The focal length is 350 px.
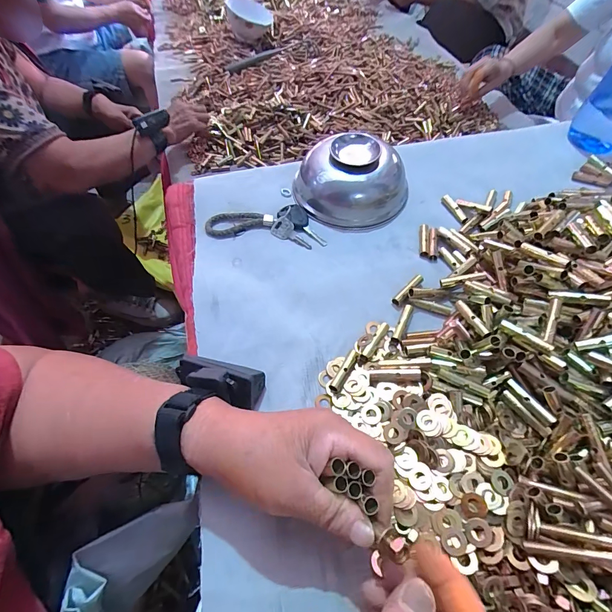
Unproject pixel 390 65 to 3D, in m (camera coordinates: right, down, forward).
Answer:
(0.244, -0.697, 1.020)

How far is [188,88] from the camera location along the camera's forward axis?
0.96 m

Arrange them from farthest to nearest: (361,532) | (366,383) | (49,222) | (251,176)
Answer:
(49,222)
(251,176)
(366,383)
(361,532)

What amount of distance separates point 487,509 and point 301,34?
1.33 m

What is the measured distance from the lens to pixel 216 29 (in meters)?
1.08

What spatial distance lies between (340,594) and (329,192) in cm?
37.7

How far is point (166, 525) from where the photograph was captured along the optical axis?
1.198 feet

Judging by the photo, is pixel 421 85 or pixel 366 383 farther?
pixel 421 85

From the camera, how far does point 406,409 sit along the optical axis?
11.51 inches

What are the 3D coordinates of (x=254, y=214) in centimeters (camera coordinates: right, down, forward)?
(-6.0, -10.6, 40.9)

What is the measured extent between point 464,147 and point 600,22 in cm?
89.6

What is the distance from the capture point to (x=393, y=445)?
0.28m

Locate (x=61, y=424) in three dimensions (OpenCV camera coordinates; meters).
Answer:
(-0.185, 0.090, 0.268)

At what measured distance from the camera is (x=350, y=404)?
0.30 meters

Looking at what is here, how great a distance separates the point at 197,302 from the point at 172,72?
1.00 meters

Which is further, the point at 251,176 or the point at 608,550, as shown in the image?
the point at 251,176

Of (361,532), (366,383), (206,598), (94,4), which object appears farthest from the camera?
(94,4)

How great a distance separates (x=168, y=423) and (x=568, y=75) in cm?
150.1

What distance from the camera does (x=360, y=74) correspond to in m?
0.92

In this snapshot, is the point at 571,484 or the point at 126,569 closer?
the point at 571,484

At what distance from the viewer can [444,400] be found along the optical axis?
292 millimetres

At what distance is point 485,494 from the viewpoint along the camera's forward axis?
246 mm
